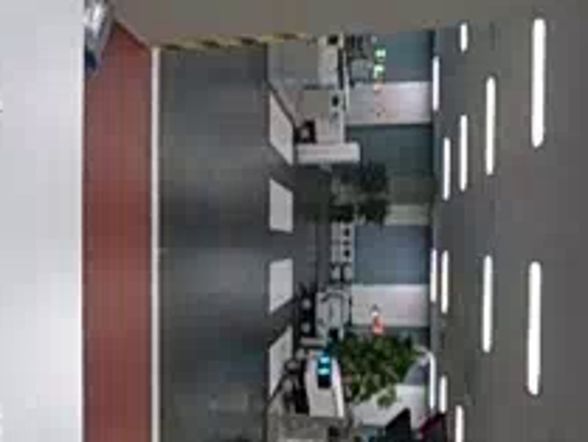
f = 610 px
Prompt: How far back from the lens is the spot at (x=153, y=302)?
(1) 3.10 m (2) 2.05 m
Response: (1)

Prompt: Using depth, how far is the spot at (x=505, y=12) from the spot at (x=566, y=116)?
(1) 0.37 m (2) 3.18 m (3) 1.55 m (4) 0.75 m
Response: (2)

Prompt: Using depth, how far is the spot at (x=285, y=195) from the spot at (x=524, y=249)?
(1) 2.93 m (2) 2.01 m
Response: (1)

Prompt: Let me know the depth of the spot at (x=524, y=249).
(1) 3.42 m (2) 13.37 m (3) 6.76 m
Response: (3)

